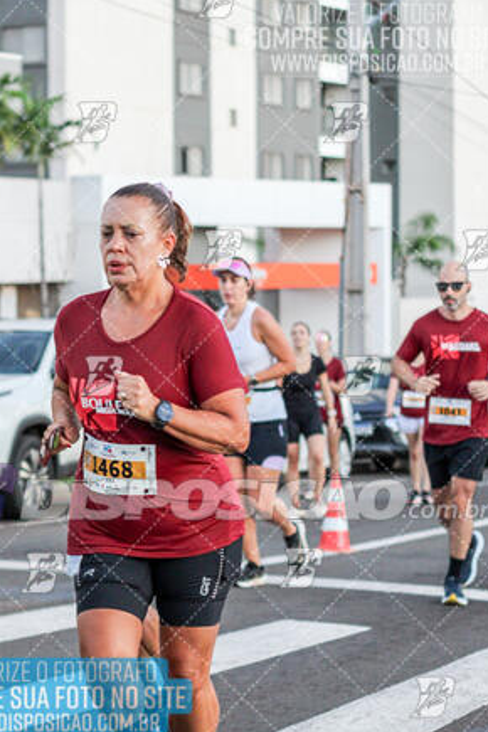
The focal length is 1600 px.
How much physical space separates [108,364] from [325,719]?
2.48 meters

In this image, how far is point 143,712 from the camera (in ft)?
14.6

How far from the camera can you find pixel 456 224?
74.1 metres

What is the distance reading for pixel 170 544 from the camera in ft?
14.7

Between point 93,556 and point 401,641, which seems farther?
point 401,641

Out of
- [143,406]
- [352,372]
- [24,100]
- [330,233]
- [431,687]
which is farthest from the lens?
[330,233]

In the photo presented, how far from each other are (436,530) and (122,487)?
31.1 feet

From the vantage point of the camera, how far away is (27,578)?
10561mm

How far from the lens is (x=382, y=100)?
71.8 metres

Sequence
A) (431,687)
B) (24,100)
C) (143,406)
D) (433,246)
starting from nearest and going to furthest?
(143,406) < (431,687) < (24,100) < (433,246)

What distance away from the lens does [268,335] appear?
373 inches

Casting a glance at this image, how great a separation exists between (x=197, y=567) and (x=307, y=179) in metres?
54.9

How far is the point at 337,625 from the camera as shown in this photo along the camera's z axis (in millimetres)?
8680

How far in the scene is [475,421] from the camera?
921 cm

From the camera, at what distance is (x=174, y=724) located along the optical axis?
4617 mm

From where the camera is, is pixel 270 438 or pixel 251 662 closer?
pixel 251 662

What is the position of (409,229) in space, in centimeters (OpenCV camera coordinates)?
(733, -603, 7132)

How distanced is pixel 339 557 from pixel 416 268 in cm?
5940

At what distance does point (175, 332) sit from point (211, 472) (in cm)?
42

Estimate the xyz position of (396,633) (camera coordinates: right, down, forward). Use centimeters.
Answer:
(80, 140, 840)

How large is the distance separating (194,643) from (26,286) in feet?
114

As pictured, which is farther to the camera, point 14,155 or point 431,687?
point 14,155

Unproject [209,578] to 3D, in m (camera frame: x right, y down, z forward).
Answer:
(-0.10, 0.61, 4.56)
